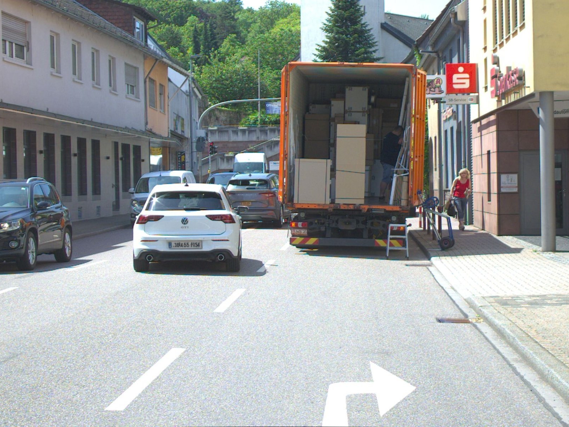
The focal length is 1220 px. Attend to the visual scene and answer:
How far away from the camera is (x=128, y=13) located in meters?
53.2

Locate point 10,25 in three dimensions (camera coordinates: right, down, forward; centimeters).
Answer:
(-764, -520, 3387)

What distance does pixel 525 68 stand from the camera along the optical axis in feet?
85.7

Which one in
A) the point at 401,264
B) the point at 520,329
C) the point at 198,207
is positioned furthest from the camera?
the point at 401,264

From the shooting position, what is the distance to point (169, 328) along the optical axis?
12.6 m

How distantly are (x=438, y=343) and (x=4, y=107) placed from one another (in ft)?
65.5

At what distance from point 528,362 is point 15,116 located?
25575mm

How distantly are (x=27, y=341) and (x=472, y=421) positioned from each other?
16.5 feet

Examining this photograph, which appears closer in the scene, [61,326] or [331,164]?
[61,326]

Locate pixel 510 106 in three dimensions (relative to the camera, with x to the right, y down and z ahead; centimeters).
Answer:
(526, -248, 2836)

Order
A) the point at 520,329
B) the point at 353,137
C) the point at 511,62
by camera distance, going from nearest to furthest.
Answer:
the point at 520,329
the point at 353,137
the point at 511,62

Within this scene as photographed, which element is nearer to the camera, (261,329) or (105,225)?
(261,329)

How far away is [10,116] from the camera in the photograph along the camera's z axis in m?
33.7

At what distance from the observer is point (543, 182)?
29476mm

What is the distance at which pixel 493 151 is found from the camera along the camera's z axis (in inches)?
1275

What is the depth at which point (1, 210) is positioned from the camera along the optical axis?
70.4 feet

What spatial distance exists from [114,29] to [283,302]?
28.9 metres

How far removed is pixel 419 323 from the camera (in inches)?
529

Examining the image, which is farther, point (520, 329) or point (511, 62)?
point (511, 62)

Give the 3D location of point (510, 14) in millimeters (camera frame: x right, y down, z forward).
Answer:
(5226, -4561, 28175)

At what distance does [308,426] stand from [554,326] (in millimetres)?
5152

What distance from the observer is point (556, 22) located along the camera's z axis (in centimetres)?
2340

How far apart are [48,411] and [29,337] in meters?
3.76
